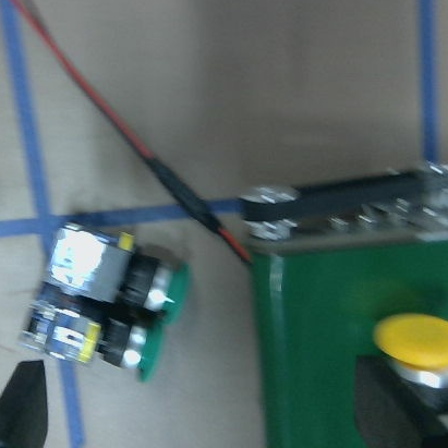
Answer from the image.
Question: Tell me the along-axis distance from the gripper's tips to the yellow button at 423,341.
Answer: 0.070 m

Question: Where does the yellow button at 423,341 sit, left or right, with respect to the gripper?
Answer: right

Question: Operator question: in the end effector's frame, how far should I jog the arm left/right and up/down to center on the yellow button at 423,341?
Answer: 0.111 m to the right / 0.021 m down

